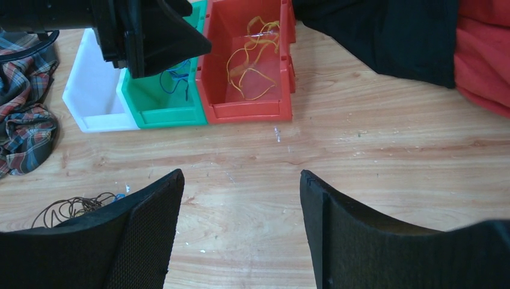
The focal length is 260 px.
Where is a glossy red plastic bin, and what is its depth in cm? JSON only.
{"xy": [231, 13], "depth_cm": 39.0}
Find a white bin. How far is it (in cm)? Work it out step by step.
Position in the image: (98, 108)
Opposite edges: (80, 44), (106, 131)
Size in the image = sqrt((106 - 80)**2 + (131 - 44)**2) = 91 px
Actual size ~ 15.9 cm
Depth = focal length * actual size / size in the image = 260 * 15.9 / 91 = 45.4 cm
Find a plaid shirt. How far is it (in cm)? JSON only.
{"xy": [29, 123], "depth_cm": 49.7}
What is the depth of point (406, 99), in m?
0.325
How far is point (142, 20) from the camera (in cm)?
19.8
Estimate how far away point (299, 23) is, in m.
0.413
